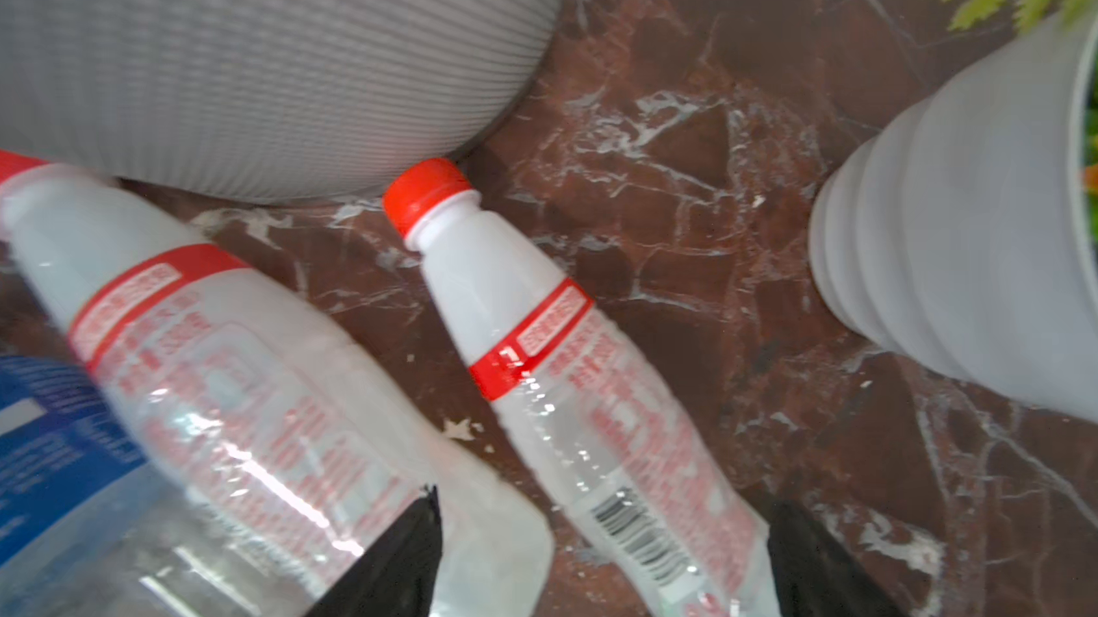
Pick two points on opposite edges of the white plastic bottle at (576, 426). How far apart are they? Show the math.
Physical size: about 5.2 cm
Edge pixels: (526, 463), (654, 371)
Size in pixels = sqrt((654 - 526)^2 + (463 - 371)^2) = 158 px
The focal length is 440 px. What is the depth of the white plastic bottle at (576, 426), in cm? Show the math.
Depth = focal length * physical size / size in pixels = 440 * 5.2 / 158 = 14.5 cm
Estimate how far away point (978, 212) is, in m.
0.121
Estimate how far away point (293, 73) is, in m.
0.101
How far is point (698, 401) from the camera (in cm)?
20.1
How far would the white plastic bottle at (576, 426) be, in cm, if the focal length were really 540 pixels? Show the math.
Depth = focal length * physical size / size in pixels = 540 * 5.2 / 158 = 17.8 cm
